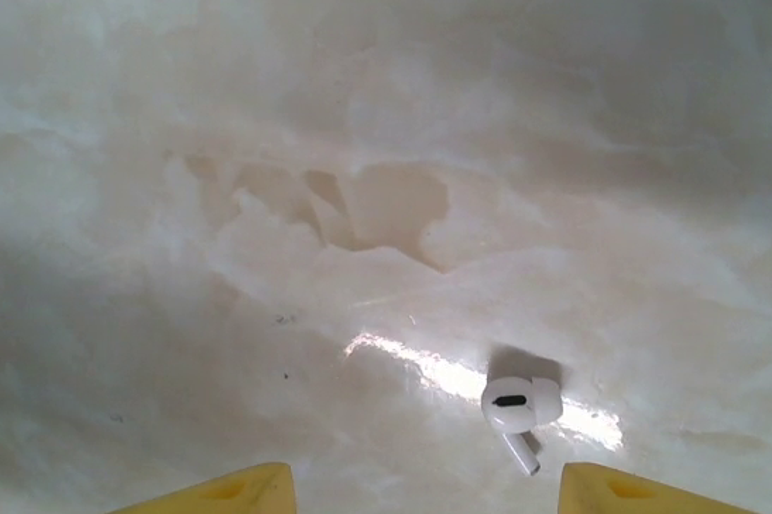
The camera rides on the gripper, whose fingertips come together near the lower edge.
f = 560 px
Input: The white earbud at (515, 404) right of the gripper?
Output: Yep.
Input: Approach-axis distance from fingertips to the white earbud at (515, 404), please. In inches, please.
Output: Along the tool axis, the white earbud at (515, 404) sits beyond the tool tip by 2.2 in.
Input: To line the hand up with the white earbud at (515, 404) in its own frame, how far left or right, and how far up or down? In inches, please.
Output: The in-plane displacement from the gripper axis to the white earbud at (515, 404) amounts to 1.0 in right and 1.0 in down.
